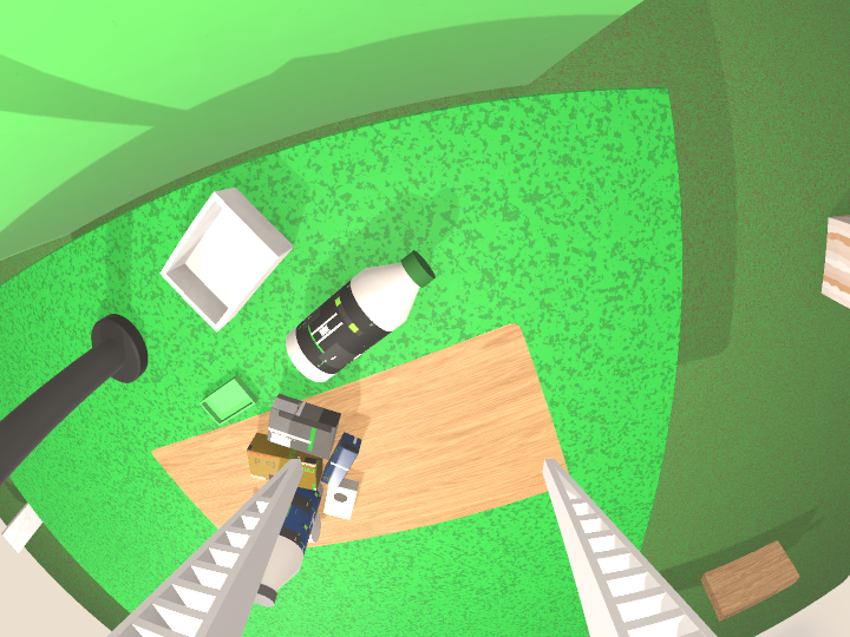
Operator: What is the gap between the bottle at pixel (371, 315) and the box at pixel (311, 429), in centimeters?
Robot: 6.1
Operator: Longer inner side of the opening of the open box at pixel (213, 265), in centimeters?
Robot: 9.5
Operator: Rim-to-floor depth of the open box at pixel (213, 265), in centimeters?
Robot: 3.6
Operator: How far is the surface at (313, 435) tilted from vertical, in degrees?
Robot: 90
